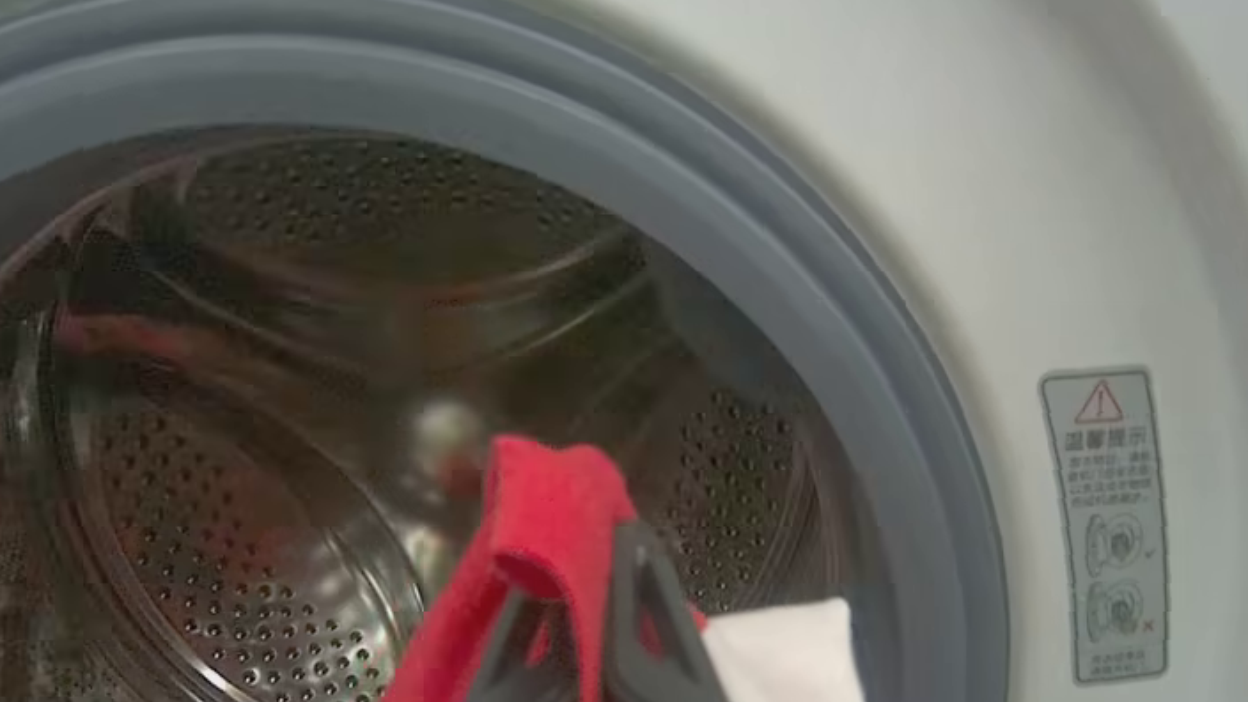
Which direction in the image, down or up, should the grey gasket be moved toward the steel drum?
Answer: down
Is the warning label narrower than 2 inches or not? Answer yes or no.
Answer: Yes.
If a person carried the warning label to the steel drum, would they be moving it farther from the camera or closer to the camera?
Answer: farther
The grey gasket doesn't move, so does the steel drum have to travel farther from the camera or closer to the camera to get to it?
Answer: closer
